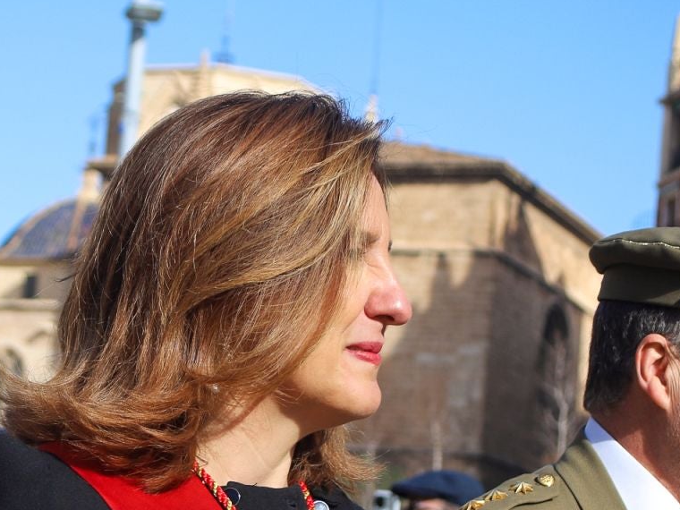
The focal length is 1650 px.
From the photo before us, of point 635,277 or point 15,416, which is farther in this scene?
point 635,277

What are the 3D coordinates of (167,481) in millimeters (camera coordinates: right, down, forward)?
(-285, 376, 2709)

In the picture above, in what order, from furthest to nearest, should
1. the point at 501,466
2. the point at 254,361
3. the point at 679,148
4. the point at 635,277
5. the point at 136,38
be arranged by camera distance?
the point at 679,148 → the point at 501,466 → the point at 136,38 → the point at 635,277 → the point at 254,361

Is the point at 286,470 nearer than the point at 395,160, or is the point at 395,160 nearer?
the point at 286,470

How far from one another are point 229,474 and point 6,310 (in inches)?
1910

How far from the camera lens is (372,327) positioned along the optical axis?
3.00 metres

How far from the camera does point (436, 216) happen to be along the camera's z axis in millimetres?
49964

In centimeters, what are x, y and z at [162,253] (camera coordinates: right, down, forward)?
(-30, 0, 282)

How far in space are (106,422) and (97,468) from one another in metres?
0.10

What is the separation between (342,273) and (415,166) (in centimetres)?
4765

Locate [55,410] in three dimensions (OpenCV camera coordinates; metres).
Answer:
(-0.48, 0.26, 2.72)

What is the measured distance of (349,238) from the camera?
9.58 ft

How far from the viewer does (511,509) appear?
11.6 feet

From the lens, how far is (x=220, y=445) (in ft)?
9.51

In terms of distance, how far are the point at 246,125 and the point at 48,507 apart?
77 centimetres

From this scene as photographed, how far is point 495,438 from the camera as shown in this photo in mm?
47163

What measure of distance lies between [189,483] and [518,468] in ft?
152

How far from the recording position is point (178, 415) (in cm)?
275

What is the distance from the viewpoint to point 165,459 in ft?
8.97

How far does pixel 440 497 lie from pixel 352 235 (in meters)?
6.88

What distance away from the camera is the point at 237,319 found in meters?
2.82

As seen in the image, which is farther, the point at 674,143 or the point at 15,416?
the point at 674,143

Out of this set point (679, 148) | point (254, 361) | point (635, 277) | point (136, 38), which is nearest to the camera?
point (254, 361)
